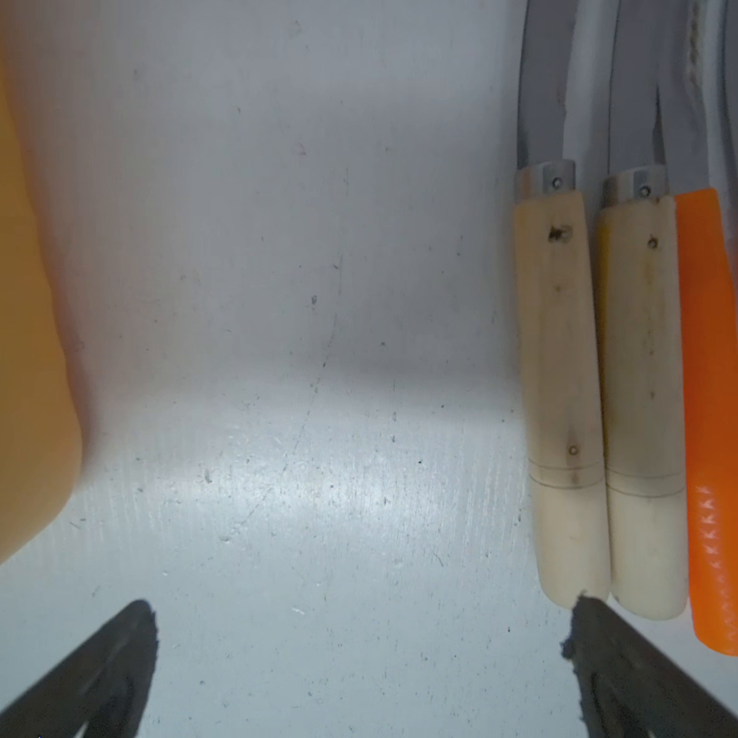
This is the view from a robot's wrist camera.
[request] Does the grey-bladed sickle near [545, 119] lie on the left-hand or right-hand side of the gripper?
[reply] Right
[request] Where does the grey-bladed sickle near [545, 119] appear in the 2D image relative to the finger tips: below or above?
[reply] Above
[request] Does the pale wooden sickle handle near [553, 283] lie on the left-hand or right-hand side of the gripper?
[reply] Right
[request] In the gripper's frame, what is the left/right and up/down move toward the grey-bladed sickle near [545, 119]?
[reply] 5.9 cm to the right, 9.7 cm up
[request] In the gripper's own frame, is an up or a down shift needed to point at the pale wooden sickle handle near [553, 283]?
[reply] Up
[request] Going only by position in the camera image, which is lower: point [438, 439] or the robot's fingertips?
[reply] The robot's fingertips
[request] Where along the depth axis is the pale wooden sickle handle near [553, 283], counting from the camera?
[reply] ~11.7 cm
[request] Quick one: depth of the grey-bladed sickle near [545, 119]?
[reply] ~11.8 cm
